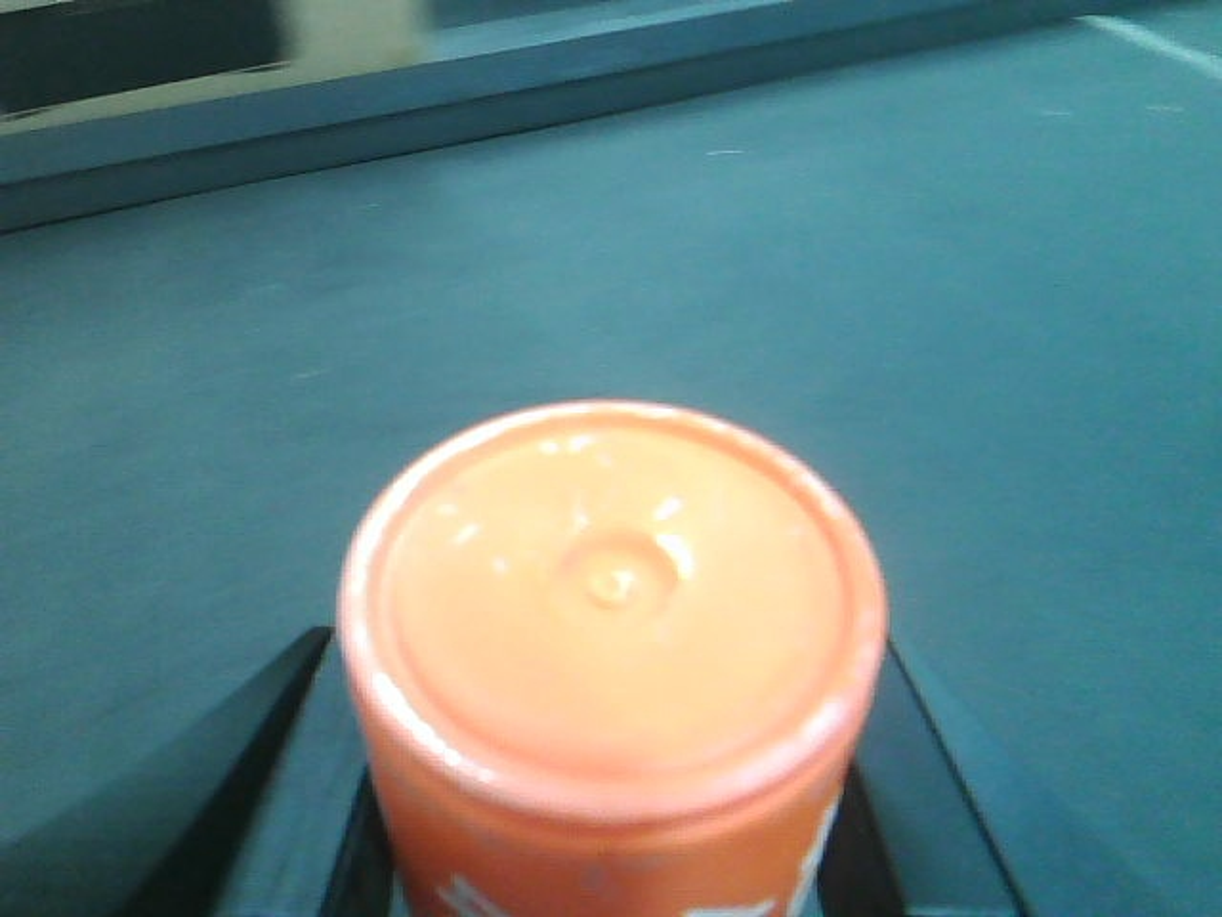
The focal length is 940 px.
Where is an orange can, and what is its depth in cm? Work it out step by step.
Location: (613, 610)
Endpoints: (346, 659), (881, 659)
Size in pixels = 881 − 346 = 535 px
Actual size ≈ 4.6 cm
Distance from the camera = focal length × actual size ÷ size in pixels = 940 × 4.6 ÷ 535 = 8.1 cm
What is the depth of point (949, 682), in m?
0.44
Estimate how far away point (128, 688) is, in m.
0.46
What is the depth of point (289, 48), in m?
0.79
